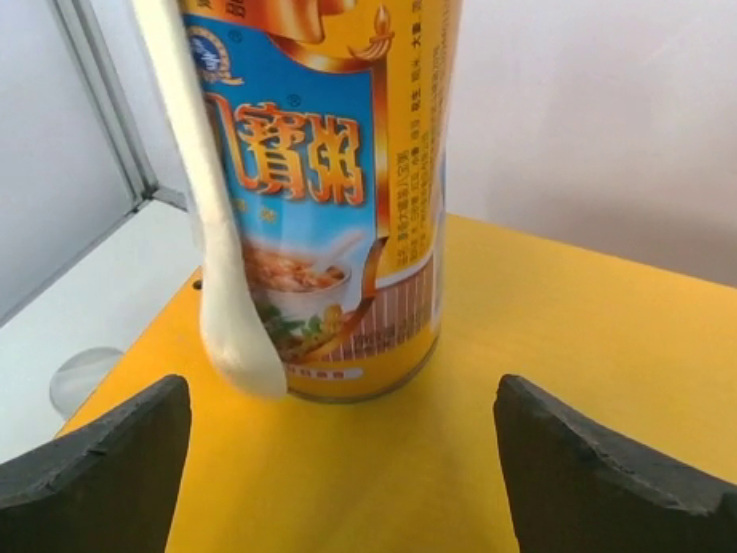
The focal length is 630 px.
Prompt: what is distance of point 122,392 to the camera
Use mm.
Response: 187

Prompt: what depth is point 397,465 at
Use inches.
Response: 6.6

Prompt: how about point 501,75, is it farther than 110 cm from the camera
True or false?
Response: false

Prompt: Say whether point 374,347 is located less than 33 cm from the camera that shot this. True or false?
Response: true

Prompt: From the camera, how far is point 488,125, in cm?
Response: 52.0

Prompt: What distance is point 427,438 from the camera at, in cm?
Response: 17.4

